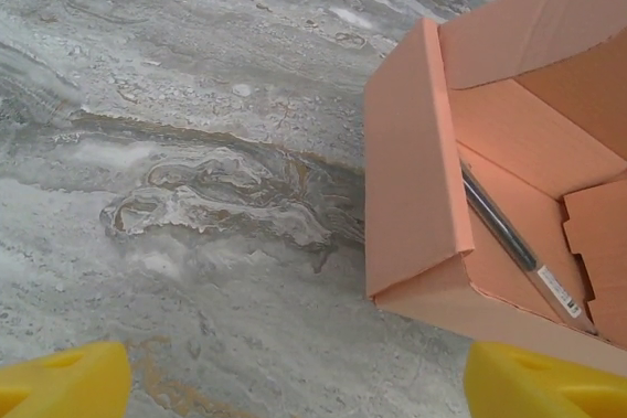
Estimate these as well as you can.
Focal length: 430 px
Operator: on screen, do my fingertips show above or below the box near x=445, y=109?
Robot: below
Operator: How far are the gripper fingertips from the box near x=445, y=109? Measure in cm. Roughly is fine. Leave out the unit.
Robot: 9
